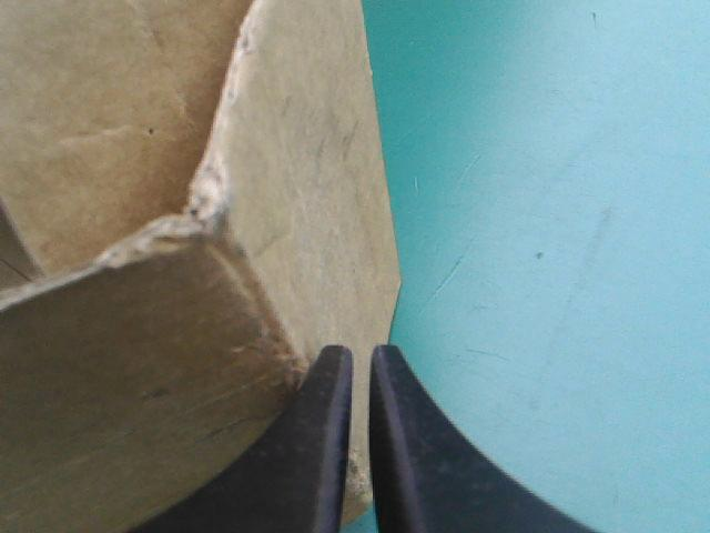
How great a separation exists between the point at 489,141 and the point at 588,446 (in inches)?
6.30

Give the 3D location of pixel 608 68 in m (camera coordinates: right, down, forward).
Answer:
(0.142, -0.096, 0.309)

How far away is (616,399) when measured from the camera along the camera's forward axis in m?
0.222

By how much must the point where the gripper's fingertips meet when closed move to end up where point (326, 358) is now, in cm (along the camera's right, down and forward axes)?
(-0.7, -0.9, -1.3)

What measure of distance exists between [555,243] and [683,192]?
0.064 m

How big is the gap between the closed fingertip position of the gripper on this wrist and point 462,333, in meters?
0.135

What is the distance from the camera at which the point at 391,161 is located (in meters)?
0.308

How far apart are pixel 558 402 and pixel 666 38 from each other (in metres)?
0.221

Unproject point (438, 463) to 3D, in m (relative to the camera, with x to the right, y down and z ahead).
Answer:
(0.012, 0.030, 0.075)

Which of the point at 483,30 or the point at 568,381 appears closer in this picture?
the point at 568,381

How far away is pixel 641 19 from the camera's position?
0.324 metres

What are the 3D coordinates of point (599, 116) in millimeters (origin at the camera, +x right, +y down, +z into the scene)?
(131, -66, 294)

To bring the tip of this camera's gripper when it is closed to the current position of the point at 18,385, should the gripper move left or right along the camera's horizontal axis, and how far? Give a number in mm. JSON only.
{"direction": "left", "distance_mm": 57}

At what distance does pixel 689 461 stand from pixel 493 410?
72 millimetres

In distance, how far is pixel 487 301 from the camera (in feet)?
0.833

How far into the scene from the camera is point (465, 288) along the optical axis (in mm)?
260

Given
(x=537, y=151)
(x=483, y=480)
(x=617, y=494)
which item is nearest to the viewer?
(x=483, y=480)

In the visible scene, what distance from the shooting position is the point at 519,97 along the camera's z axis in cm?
31.2

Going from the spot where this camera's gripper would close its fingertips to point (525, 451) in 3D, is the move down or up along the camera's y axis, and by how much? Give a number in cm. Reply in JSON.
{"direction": "down", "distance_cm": 5.1}

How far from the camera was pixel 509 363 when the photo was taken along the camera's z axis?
23.7 centimetres

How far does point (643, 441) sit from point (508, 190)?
0.421 feet

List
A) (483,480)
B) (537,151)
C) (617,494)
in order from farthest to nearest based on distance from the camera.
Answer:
(537,151) → (617,494) → (483,480)

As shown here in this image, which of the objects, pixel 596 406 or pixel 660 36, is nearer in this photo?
pixel 596 406

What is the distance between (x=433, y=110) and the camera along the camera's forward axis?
0.321 metres

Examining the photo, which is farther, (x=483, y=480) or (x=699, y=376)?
(x=699, y=376)

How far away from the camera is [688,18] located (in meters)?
0.317

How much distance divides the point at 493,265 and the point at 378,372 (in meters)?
0.171
